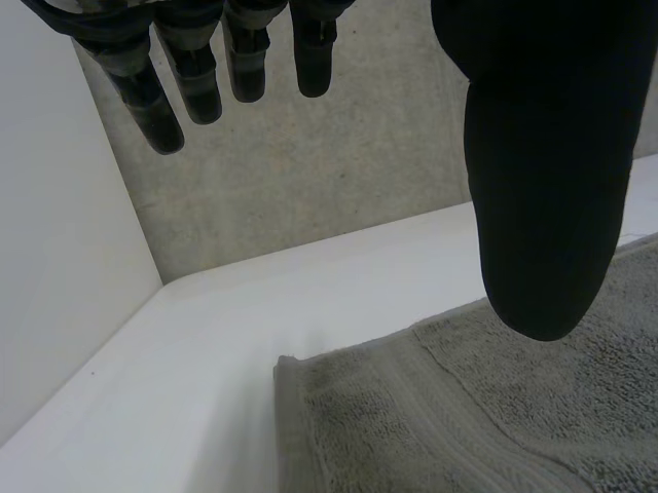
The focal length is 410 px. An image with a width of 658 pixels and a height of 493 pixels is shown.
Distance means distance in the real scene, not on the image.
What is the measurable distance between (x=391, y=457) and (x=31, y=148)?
49.8 cm

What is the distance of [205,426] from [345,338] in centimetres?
12.8

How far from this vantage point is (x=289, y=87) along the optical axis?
0.65 m

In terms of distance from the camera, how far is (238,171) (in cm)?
68.3

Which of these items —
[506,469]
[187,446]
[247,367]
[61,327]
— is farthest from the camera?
[61,327]

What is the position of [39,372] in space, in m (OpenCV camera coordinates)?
(-0.278, 0.117, 0.382)

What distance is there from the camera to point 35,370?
14.87 inches

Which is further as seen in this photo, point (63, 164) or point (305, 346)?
point (63, 164)

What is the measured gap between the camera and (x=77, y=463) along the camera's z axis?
0.887 ft

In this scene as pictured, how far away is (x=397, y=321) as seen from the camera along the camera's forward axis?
0.35 metres

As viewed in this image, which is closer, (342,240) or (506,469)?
(506,469)

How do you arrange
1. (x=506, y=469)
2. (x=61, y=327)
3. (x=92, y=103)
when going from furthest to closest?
(x=92, y=103) → (x=61, y=327) → (x=506, y=469)

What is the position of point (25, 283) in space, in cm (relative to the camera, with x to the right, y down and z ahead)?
(-30.0, 3.4, 39.4)

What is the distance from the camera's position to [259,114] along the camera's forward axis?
66.2 cm

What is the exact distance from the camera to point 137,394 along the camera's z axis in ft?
1.12

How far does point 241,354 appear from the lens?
0.36m

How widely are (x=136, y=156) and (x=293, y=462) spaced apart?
23.85 inches

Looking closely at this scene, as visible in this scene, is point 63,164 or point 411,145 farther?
point 411,145

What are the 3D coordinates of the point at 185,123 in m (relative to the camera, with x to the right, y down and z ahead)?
(-0.236, -0.207, 0.657)

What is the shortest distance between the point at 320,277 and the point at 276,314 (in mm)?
102

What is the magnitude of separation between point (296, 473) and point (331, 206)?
534 mm

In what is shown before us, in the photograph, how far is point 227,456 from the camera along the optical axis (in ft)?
0.77

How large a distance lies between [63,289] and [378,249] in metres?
0.39
